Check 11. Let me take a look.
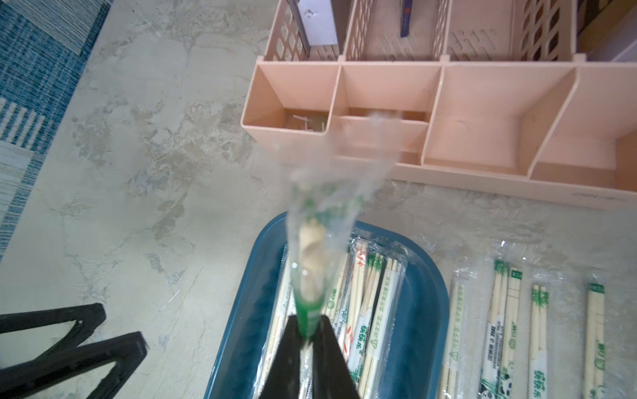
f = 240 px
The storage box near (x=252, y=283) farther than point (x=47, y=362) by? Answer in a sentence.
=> With point (x=47, y=362) set to zero depth, the storage box near (x=252, y=283) sits at 12.4 centimeters.
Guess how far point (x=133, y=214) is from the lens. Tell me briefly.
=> In camera coordinates, point (x=133, y=214) has a depth of 34.5 centimeters.
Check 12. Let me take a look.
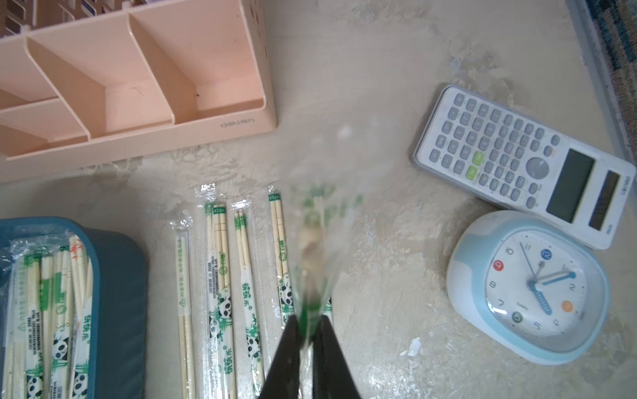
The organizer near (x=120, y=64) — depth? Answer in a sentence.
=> The distance from the camera to the organizer near (x=120, y=64) is 20.5 centimeters.
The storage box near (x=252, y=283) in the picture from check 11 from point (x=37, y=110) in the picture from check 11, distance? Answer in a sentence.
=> A string stretched from the storage box near (x=252, y=283) in the picture from check 11 to point (x=37, y=110) in the picture from check 11 would measure 59.7 centimeters.
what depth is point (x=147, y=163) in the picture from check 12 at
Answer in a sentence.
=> Point (x=147, y=163) in the picture from check 12 appears at a camera distance of 25.1 centimeters.
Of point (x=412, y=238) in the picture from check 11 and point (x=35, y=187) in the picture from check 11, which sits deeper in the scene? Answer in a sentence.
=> Of point (x=412, y=238) in the picture from check 11 and point (x=35, y=187) in the picture from check 11, the one sitting further away is point (x=35, y=187) in the picture from check 11.
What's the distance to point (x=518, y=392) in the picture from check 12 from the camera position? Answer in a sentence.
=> Measured from the camera, point (x=518, y=392) in the picture from check 12 is 20.9 centimeters away.
